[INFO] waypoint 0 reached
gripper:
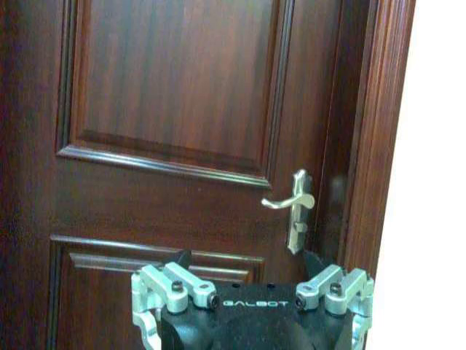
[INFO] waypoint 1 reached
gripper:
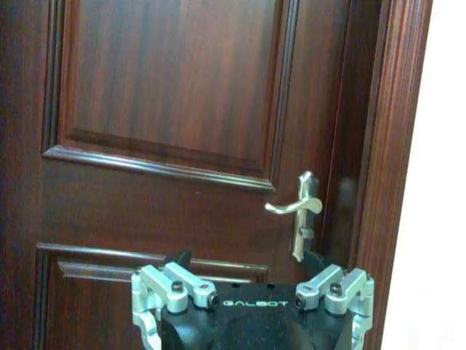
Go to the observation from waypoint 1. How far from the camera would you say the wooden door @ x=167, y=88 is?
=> Its depth is about 44.7 cm.
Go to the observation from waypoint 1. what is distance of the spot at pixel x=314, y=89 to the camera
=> Somewhere near 48.8 cm.
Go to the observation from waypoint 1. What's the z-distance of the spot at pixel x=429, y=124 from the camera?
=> I'd say 43.1 cm.
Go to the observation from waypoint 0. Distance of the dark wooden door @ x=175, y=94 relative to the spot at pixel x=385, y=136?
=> Estimated: 40.5 cm.
